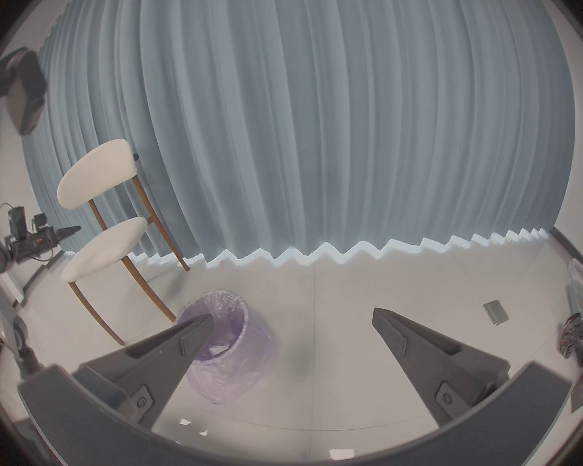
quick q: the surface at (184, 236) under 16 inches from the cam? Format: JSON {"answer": false}
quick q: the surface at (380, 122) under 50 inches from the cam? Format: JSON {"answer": true}
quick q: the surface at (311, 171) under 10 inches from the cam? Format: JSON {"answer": false}
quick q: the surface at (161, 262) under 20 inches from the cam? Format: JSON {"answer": false}
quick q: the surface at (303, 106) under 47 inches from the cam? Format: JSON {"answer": true}
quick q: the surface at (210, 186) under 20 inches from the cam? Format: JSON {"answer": false}
